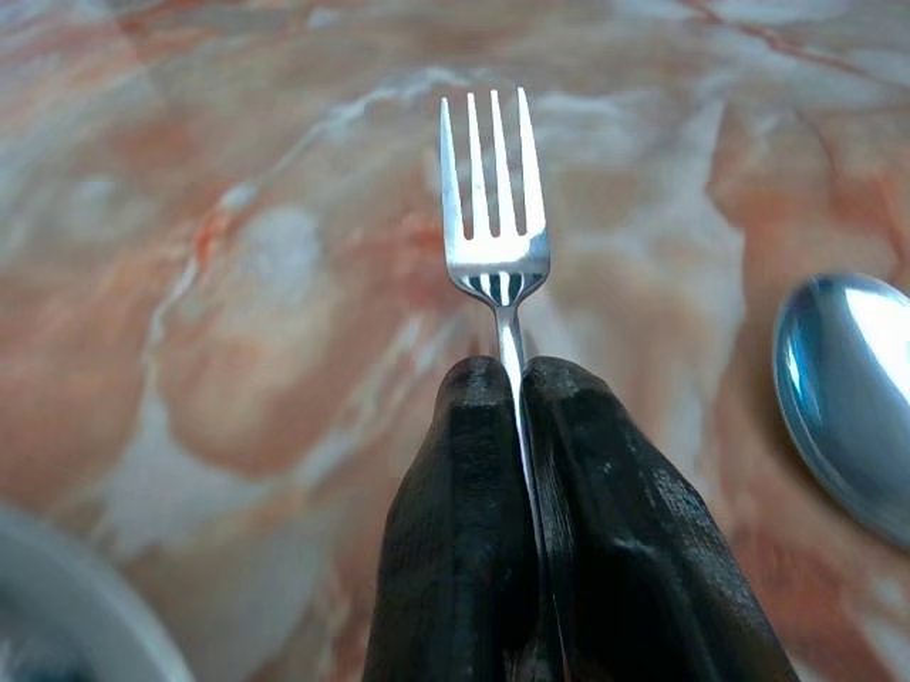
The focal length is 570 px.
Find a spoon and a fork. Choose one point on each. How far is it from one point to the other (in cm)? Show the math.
Spoon: pixel (842, 330), depth ≈ 11.9 cm
Fork: pixel (498, 269), depth ≈ 12.9 cm
Difference in the image plane ≈ 7.3 cm
Depth difference = 12.9 - 11.9 = 1.0 cm
Distance = sqrt(difference in the image plane^2 + depth difference^2) = sqrt(7.3^2 + 1.0^2) = 7.4 cm
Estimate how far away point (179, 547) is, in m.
0.127
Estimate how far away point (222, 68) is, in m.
0.280
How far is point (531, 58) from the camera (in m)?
0.248
